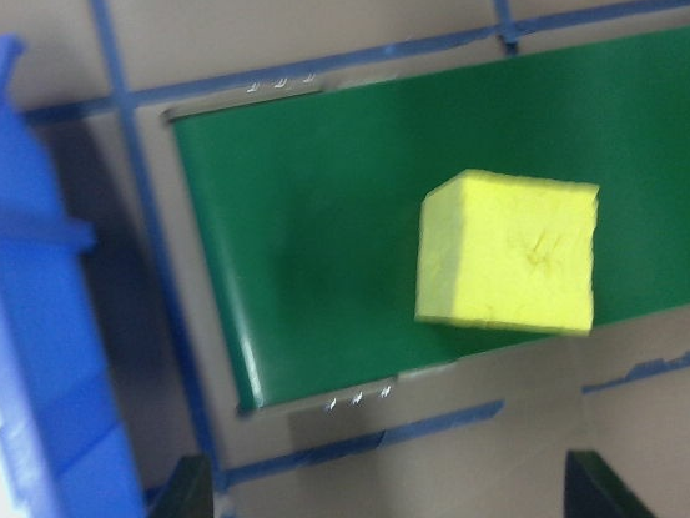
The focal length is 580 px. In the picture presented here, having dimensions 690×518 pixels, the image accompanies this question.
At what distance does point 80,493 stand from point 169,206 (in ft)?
0.55

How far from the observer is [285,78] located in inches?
14.14

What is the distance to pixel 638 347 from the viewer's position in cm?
37.7

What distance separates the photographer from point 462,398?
367mm

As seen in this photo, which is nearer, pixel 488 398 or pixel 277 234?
pixel 277 234

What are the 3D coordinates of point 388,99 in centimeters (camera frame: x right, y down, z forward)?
(2.3, -8.4, 30.3)

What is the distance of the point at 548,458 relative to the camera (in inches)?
14.65

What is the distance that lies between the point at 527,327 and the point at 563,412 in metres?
0.14

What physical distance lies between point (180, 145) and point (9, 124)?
0.293 feet

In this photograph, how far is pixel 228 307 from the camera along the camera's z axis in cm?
29.0

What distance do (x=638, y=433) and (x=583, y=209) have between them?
0.19 m

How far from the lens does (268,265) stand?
29.1cm

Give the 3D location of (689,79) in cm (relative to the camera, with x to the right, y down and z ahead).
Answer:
(19.4, -10.1, 32.5)

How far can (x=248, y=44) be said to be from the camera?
0.36 m

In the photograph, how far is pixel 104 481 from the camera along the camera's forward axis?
28.2 cm

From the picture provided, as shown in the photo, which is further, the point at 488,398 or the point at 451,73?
the point at 488,398

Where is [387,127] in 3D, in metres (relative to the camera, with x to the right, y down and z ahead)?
(0.022, -0.069, 0.302)

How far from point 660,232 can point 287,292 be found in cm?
20.6

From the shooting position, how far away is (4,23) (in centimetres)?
34.4

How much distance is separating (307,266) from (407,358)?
0.07 m
